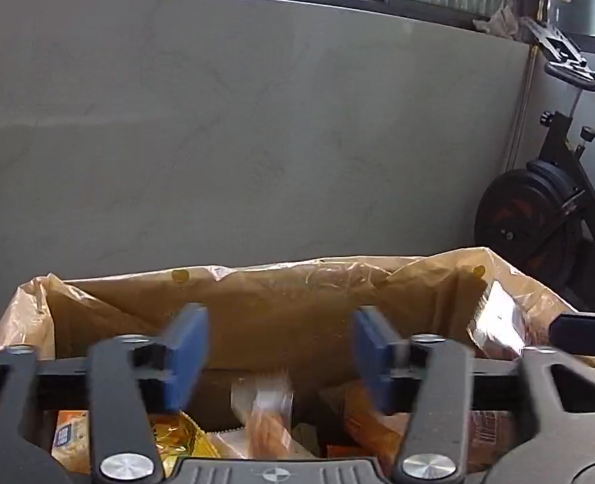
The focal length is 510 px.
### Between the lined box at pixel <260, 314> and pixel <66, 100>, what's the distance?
Approx. 1.122m.

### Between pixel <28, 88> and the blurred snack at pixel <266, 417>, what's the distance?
Approx. 1.173m.

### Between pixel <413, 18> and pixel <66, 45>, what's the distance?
Approx. 1.159m.

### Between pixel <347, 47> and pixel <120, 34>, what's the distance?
Approx. 0.681m.

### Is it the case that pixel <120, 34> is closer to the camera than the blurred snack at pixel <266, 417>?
Nope.

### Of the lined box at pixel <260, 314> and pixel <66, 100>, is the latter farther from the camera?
Yep.

